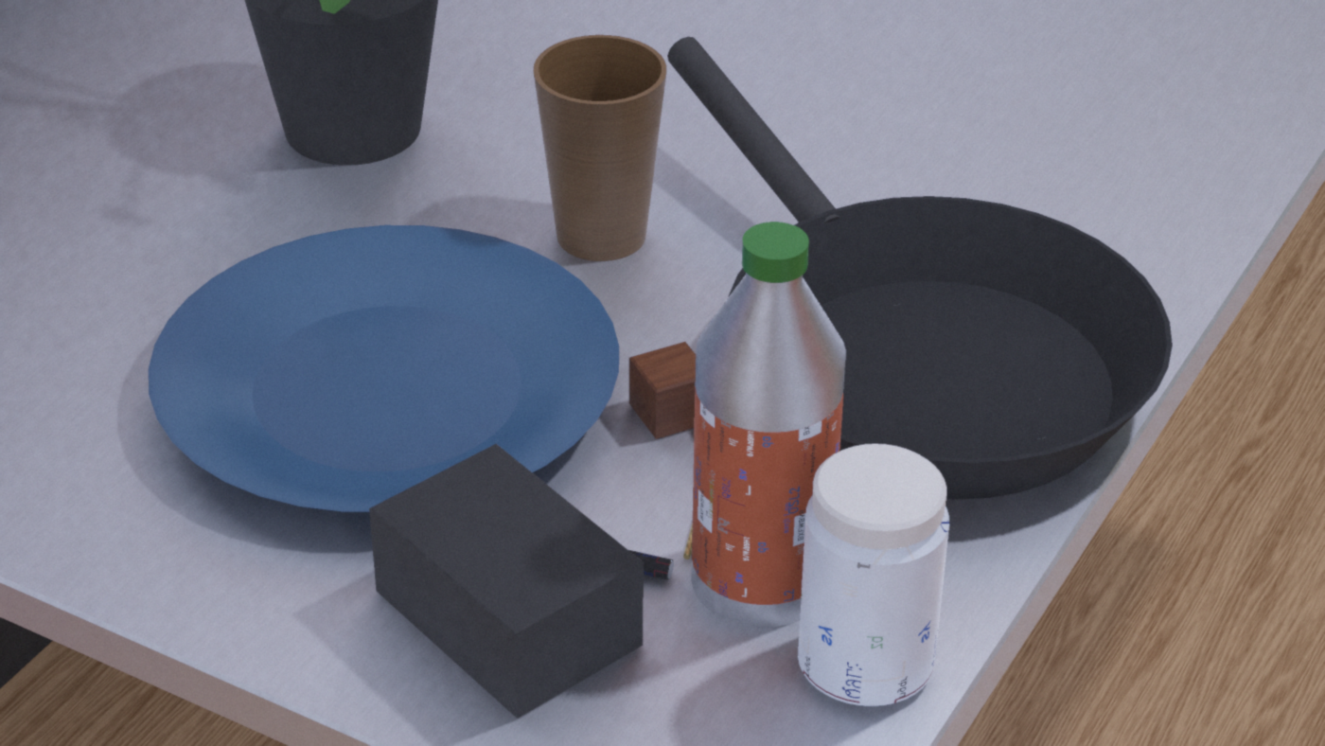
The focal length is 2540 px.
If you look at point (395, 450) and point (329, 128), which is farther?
point (329, 128)

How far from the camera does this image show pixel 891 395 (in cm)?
138.4

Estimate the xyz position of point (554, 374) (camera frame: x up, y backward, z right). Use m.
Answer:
(-0.001, -1.387, -0.059)

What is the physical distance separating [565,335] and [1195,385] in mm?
1200

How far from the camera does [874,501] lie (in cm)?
114.4

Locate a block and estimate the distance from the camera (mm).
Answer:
[663, 388], 1339 mm

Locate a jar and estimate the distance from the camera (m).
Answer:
[873, 575], 1.144 m

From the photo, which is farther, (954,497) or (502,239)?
(502,239)

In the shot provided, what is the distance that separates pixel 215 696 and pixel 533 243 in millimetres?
387

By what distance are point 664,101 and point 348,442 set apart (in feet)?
1.276

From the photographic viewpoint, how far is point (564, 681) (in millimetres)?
1204

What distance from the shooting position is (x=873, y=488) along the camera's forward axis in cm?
115.1

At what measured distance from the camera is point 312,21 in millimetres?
1488

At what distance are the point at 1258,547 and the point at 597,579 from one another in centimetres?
122.8

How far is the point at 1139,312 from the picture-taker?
1.394 m

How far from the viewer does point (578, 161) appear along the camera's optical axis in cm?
143.9

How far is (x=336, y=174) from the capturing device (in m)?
1.559

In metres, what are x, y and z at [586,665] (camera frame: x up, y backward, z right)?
(-0.139, -1.209, -0.036)
